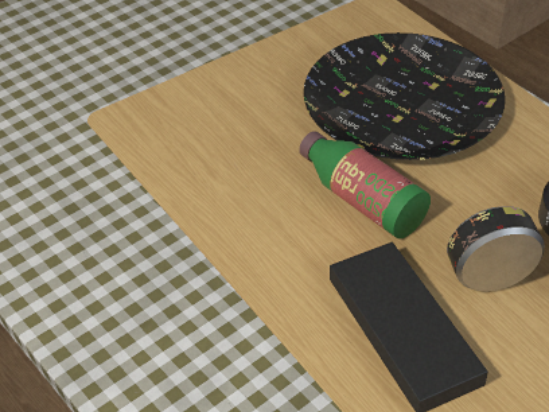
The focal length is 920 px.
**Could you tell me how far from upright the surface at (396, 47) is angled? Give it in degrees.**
60

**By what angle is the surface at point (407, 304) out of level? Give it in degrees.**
0

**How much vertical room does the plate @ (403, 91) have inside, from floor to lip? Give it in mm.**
20

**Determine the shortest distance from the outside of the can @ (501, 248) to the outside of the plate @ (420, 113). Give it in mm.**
135

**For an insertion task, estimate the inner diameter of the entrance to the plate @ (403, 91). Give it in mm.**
222

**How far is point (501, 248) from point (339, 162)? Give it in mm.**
192

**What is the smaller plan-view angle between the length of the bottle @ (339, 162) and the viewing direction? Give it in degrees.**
40

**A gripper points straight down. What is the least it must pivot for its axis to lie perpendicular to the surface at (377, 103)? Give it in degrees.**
0

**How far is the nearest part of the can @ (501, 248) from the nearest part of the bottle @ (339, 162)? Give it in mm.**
57

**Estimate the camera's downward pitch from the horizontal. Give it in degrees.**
45

